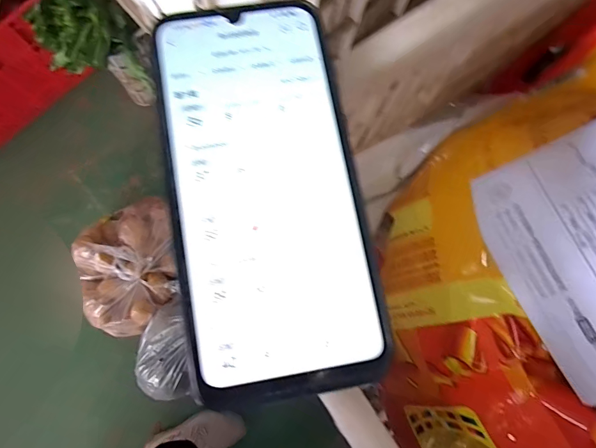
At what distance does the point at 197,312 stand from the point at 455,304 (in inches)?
7.64

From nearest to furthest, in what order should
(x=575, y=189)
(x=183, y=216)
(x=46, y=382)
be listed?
(x=183, y=216), (x=575, y=189), (x=46, y=382)

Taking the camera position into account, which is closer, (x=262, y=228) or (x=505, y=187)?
(x=262, y=228)

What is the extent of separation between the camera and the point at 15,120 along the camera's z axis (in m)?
0.962

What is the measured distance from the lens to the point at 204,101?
152 mm

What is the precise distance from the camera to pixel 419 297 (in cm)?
28.7

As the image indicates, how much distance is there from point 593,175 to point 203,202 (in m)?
0.224

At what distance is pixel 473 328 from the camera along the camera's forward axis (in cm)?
26.2

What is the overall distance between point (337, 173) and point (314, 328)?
0.060 m

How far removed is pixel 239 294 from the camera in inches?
5.62

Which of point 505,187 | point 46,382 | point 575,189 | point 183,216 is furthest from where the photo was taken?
point 46,382

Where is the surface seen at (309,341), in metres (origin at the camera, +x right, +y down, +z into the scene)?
(0.004, 0.042, 0.143)

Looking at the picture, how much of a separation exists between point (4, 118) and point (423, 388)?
114.1cm

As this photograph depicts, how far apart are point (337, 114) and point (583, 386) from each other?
8.13 inches

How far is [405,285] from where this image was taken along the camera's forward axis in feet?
0.972

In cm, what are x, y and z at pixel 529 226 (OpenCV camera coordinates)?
(14.0, 0.1, 24.9)

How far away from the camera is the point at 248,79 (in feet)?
0.509

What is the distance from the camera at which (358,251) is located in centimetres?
15.0

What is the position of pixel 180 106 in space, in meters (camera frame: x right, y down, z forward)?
(-0.047, -0.047, 0.147)

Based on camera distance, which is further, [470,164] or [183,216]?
[470,164]

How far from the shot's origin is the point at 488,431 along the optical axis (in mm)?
268

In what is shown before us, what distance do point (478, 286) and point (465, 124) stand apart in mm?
141

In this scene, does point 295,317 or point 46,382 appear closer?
point 295,317
